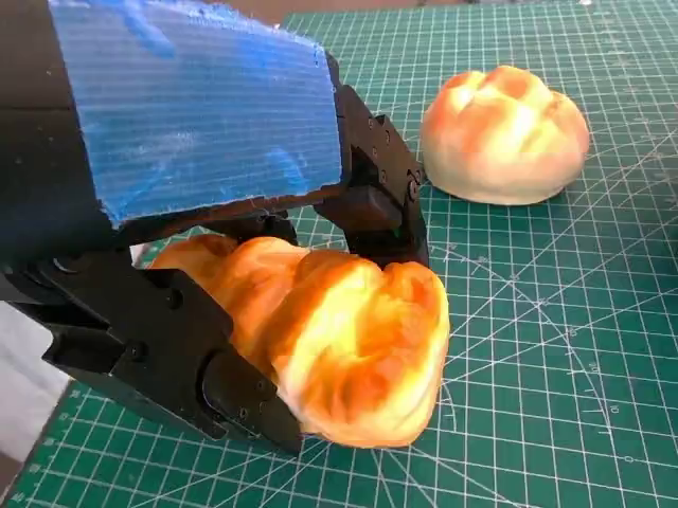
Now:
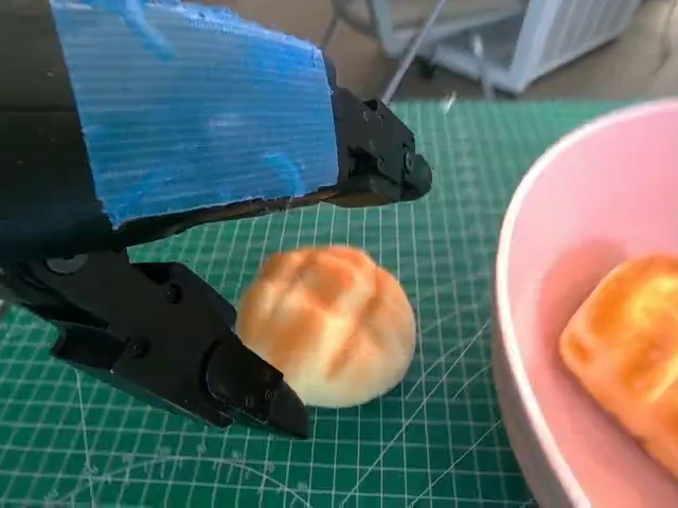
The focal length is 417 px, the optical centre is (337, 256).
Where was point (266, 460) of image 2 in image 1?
[447, 243]
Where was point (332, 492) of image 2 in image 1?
[511, 264]
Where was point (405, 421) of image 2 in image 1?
[574, 221]
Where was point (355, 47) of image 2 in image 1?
hidden
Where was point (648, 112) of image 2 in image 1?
out of view
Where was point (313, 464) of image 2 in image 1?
[490, 246]
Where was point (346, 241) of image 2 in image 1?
hidden
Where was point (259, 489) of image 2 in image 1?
[444, 260]
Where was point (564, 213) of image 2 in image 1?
out of view
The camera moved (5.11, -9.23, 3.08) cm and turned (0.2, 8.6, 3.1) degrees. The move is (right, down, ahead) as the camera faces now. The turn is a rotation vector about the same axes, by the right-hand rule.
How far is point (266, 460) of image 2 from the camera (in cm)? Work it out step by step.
In image 1: (447, 243)
Lens distortion: small
With the camera's turn undone = (447, 243) rotated by (-0.2, -8.6, -3.1) degrees = (381, 241)
Disparity in y = 241 − 460 = -219 px
Pixels from centre = 241 − 256 = -15 px
Depth = (focal length × move down − pixels from centre × move ahead) ÷ disparity = (417 × (-9.23) − (-15) × 3.08) ÷ (-219) = (-3848.91 − (-46.2)) ÷ (-219) = -3802.71 ÷ (-219) = 17.4 cm
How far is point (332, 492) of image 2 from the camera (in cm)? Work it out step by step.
In image 1: (511, 264)
Lens distortion: small
With the camera's turn undone = (511, 264) rotated by (-0.2, -8.6, -3.1) degrees = (442, 258)
Disparity in y = 258 − 492 = -234 px
Pixels from centre = 258 − 256 = 2 px
Depth = (focal length × move down − pixels from centre × move ahead) ÷ disparity = (417 × (-9.23) − 2 × 3.08) ÷ (-234) = (-3848.91 − 6.16) ÷ (-234) = -3855.07 ÷ (-234) = 16.5 cm
